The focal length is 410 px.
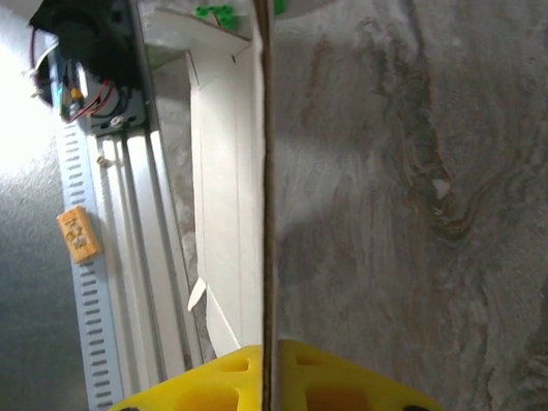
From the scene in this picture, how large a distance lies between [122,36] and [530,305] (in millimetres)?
552

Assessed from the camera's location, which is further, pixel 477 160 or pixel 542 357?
pixel 477 160

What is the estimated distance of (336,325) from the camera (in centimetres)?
41.8

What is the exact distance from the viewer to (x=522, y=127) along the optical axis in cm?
44.7

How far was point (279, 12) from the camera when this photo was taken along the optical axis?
0.51m

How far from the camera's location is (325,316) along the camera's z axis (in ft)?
1.38

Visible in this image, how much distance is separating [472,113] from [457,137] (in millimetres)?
34

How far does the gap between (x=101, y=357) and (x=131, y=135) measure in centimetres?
25.8

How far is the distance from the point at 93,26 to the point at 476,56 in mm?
420

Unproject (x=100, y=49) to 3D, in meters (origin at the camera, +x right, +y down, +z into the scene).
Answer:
(-0.191, -0.172, 0.440)

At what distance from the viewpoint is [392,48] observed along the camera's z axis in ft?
1.58

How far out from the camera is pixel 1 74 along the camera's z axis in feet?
1.73

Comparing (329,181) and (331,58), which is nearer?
(329,181)

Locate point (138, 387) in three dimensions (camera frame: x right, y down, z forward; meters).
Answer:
(-0.145, 0.194, 0.422)

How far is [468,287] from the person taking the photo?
1.361ft

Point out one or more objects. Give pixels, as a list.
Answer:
- sheet (230, 168)

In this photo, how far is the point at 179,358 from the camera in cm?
42.6

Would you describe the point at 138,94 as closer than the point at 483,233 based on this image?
No
